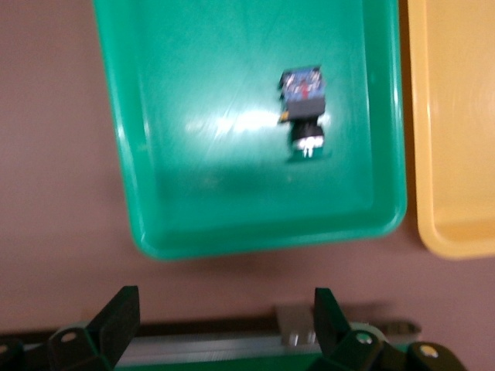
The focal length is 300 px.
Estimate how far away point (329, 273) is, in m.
0.304
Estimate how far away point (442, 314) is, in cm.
31.0
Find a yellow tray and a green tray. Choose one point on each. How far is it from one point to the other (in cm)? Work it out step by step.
Yellow tray: at (451, 31), depth: about 27.1 cm
Green tray: at (217, 185), depth: about 29.2 cm
Offset across the image: about 25.7 cm
Depth offset = 29.2 - 27.1 = 2.1 cm
Total distance = sqrt(offset across the image^2 + depth offset^2) = sqrt(25.7^2 + 2.1^2) = 25.8 cm
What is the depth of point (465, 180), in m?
0.291
